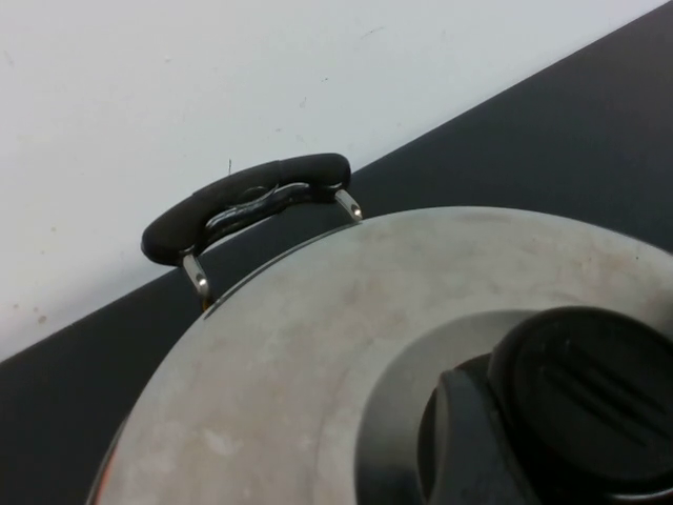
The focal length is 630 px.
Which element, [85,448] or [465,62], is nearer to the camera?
[85,448]

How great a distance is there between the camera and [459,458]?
82mm

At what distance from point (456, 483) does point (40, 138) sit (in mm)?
303

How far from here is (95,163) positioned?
345mm

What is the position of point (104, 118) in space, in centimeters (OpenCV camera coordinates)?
(-11.8, -7.4, 33.1)

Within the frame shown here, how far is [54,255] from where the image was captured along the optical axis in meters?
0.366

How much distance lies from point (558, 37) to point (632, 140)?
0.108 metres

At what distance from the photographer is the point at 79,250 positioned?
37.4 centimetres

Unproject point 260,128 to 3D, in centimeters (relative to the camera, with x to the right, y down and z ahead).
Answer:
(-4.5, -8.2, 39.4)

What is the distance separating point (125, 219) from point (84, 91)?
86 millimetres

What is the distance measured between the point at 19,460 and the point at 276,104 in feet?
0.804

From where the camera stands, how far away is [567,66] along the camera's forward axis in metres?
0.587

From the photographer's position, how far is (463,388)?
102mm

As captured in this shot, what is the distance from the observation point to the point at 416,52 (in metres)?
0.435

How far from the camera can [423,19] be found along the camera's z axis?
418 mm

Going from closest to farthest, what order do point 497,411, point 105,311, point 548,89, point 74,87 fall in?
1. point 497,411
2. point 74,87
3. point 105,311
4. point 548,89

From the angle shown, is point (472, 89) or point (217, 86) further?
point (472, 89)
